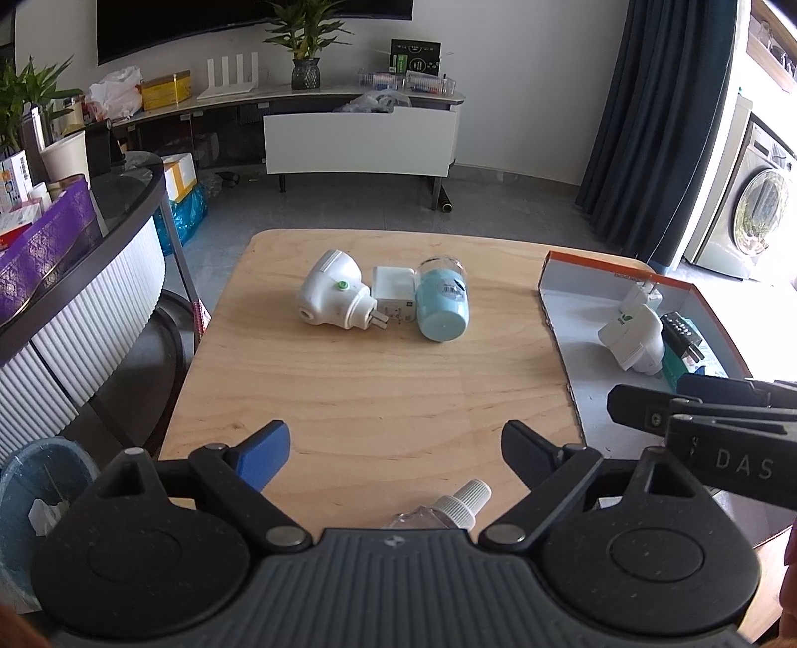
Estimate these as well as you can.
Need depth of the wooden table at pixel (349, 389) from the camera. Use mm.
about 277 mm
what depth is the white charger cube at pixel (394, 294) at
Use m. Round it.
about 0.32 m
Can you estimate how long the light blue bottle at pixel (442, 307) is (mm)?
about 76 mm
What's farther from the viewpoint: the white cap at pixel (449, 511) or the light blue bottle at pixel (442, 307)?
the light blue bottle
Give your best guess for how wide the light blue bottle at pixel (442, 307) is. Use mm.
about 44 mm
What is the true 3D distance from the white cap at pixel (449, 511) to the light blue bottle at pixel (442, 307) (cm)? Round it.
about 16 cm
